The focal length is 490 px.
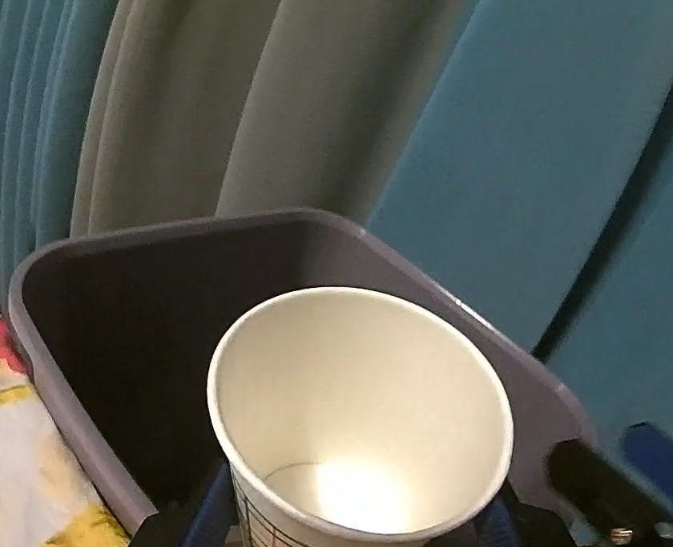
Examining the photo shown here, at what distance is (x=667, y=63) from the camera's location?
195 mm

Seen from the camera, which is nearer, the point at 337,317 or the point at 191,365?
the point at 337,317

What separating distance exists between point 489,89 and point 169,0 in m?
0.234

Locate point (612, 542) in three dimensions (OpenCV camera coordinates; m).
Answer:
(0.074, 0.069, 0.100)

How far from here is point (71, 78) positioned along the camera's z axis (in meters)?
0.398

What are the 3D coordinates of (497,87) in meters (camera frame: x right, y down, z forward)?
(0.090, -0.110, 0.256)

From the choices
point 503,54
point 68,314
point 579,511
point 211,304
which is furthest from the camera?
point 211,304

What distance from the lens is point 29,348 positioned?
14.1 cm

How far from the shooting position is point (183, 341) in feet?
0.924

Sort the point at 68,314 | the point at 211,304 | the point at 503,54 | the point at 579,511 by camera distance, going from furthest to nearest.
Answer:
the point at 211,304
the point at 503,54
the point at 68,314
the point at 579,511

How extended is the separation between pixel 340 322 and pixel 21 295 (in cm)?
12.1

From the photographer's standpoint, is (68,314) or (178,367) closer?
(68,314)

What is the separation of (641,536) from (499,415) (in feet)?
0.178

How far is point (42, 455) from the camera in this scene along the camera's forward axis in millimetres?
150

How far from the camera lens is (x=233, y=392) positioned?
11.6 centimetres

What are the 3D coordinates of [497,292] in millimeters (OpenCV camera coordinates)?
(97, 10, 285)

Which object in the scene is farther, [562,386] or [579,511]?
[562,386]

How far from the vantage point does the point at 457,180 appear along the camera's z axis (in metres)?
0.287

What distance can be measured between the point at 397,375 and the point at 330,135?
0.223 metres

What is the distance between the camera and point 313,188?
338 millimetres

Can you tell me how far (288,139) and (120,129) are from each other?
142mm

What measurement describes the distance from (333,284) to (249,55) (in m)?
0.183

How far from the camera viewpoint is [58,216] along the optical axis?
1.537 feet
